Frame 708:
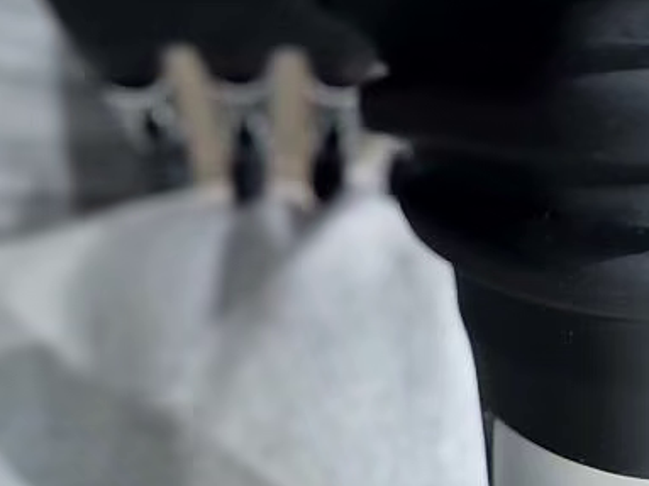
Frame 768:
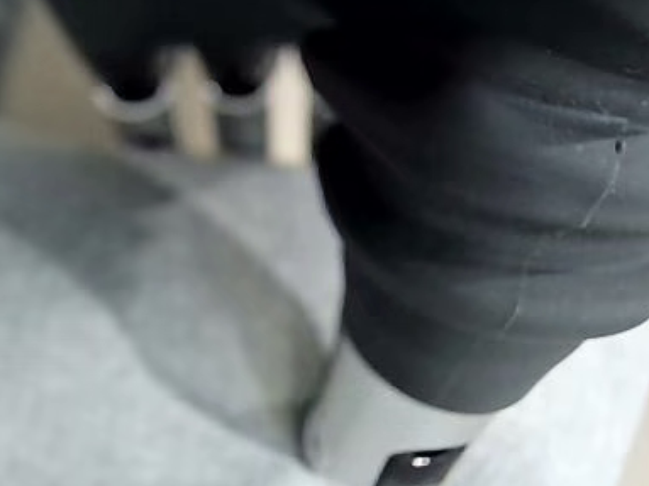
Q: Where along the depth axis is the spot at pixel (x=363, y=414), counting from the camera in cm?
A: Roughly 11.0 cm.
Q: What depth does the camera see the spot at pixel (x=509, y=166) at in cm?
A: Roughly 7.6 cm.
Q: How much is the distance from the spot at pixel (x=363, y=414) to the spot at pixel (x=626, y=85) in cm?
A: Roughly 7.5 cm.
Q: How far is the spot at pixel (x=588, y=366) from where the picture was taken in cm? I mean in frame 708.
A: Roughly 6.8 cm.
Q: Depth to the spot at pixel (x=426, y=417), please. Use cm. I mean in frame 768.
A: Roughly 10.4 cm.
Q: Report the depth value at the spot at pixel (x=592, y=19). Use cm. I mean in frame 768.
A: Roughly 6.6 cm.
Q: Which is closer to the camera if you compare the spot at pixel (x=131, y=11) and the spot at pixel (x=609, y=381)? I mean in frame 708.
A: The spot at pixel (x=609, y=381).
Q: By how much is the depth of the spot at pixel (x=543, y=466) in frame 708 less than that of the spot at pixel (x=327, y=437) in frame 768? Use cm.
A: 4.0 cm.
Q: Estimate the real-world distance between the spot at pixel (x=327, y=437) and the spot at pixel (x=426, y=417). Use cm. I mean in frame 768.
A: Roughly 2.6 cm.
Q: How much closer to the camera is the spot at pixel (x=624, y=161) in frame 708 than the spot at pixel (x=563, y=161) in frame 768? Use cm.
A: 2.0 cm.
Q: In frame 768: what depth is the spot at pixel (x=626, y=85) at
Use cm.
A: Roughly 7.2 cm.
